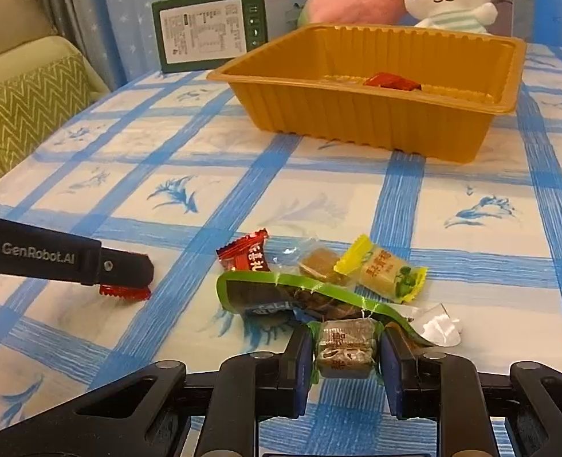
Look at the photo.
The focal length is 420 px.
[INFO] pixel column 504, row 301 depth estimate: 20.3 centimeters.
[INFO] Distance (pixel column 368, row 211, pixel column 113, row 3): 137.1 centimeters.
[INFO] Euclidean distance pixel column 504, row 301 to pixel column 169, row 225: 23.2 centimeters.
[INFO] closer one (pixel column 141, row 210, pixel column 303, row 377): Pixel column 303, row 377.
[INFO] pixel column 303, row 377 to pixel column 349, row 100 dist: 27.0 centimeters.
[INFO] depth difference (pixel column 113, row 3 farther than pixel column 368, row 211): 95.0 centimeters.
